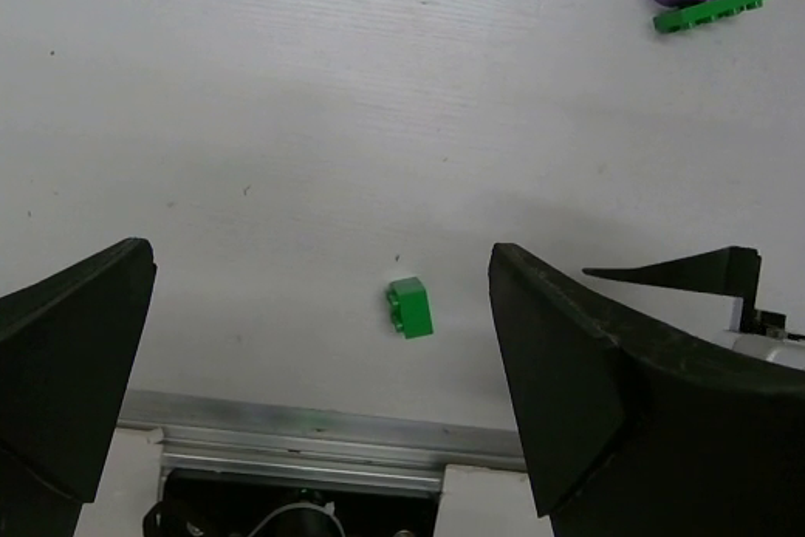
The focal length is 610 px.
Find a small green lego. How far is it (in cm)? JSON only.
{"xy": [407, 296], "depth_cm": 40.3}
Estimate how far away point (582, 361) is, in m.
0.091
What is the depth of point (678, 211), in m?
0.442
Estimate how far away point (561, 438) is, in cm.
10.1
